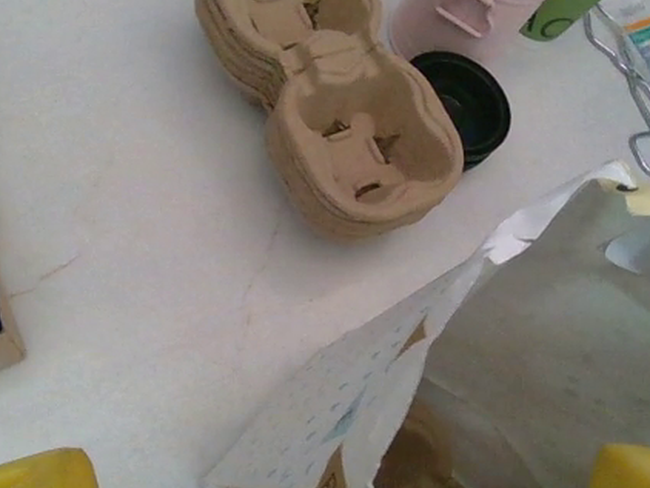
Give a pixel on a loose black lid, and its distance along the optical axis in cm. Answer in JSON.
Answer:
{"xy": [462, 108], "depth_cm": 46.5}

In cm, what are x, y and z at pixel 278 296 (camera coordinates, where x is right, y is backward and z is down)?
(-3.0, -38.9, 3.4)

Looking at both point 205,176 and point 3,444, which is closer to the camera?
point 3,444

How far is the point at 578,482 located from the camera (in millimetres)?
304

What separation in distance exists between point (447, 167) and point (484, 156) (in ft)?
0.242

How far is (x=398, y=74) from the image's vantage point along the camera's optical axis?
0.385 m

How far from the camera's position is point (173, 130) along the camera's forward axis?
1.346ft

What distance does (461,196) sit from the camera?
1.523 ft

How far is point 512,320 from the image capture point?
25.6 cm

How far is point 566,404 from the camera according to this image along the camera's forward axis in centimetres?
27.8

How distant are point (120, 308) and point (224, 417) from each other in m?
0.088

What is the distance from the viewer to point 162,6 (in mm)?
445

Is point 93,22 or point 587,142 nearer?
point 93,22

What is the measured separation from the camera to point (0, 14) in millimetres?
404

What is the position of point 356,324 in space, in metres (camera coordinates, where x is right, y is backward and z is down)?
(0.021, -0.398, 0.053)

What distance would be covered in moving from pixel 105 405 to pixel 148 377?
2.7 cm

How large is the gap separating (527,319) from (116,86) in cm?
30.8

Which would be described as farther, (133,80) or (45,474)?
(133,80)
